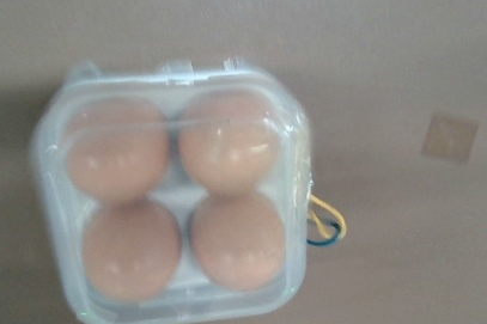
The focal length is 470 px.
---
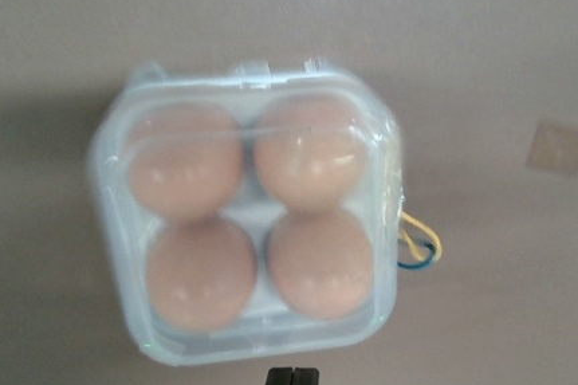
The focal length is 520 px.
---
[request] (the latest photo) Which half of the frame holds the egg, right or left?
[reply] left
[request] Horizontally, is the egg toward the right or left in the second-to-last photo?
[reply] left
